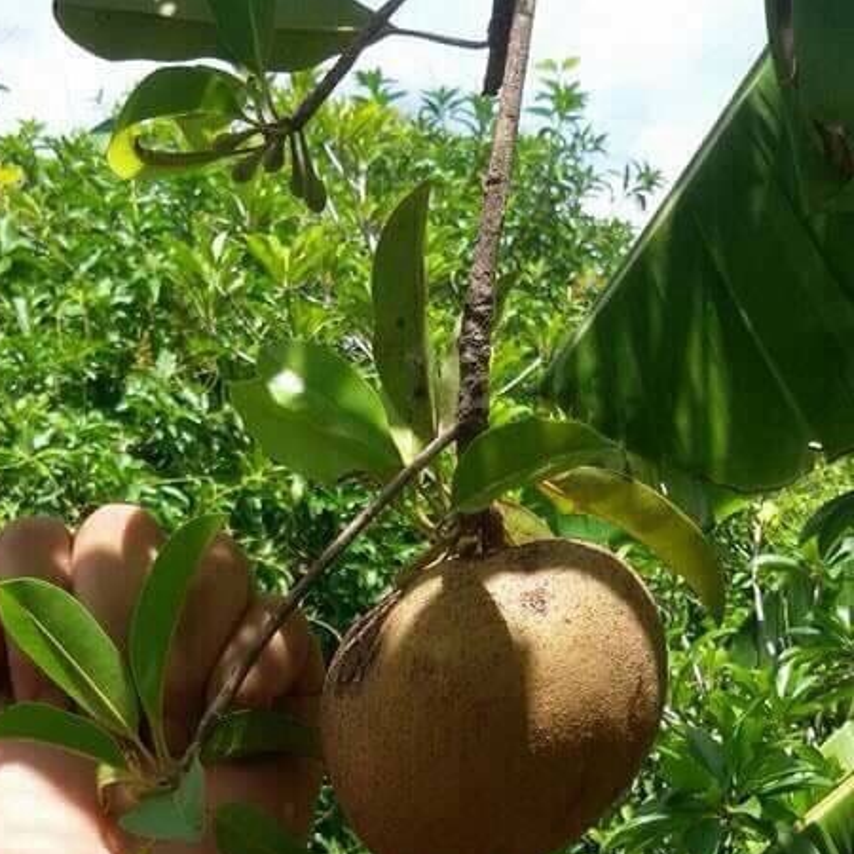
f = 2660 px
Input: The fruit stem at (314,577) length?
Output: Based on the photo, the length of the fruit stem at (314,577) is estimated at 9.1 centimetres.
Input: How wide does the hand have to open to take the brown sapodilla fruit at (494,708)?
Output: The true width of the brown sapodilla fruit at (494,708) is 8.3 centimetres.
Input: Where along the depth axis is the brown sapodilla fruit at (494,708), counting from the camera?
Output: The brown sapodilla fruit at (494,708) has a depth from the camera of 57.6 centimetres.
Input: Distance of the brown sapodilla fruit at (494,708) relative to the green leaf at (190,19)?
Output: As the crow flies, the green leaf at (190,19) to the brown sapodilla fruit at (494,708) is 22.4 centimetres.
